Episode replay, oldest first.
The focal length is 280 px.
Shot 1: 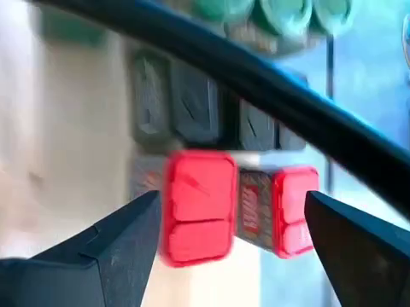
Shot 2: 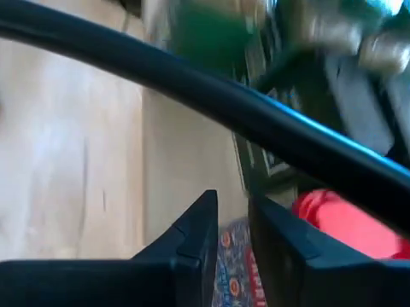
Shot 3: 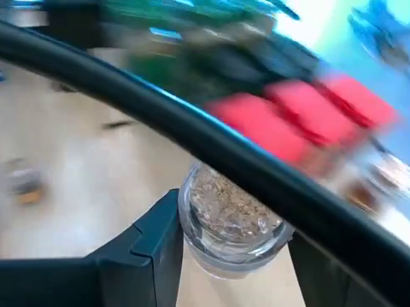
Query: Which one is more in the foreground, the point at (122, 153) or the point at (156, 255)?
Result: The point at (156, 255).
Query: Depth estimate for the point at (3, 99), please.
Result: 46.3 cm from the camera.
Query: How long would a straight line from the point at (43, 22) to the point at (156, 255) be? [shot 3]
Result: Roughly 46.7 cm.
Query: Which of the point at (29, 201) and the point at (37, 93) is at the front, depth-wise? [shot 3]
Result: The point at (29, 201), by the look of it.
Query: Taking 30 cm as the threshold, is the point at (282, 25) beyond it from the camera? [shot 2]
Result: No
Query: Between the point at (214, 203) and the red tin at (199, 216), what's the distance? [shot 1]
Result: 1.2 cm
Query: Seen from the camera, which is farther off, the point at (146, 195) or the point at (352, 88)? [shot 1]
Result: The more distant is the point at (352, 88).
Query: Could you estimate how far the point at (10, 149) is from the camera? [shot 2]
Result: Roughly 26.1 cm.
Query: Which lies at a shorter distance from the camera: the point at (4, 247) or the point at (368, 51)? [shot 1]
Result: The nearer one is the point at (4, 247).
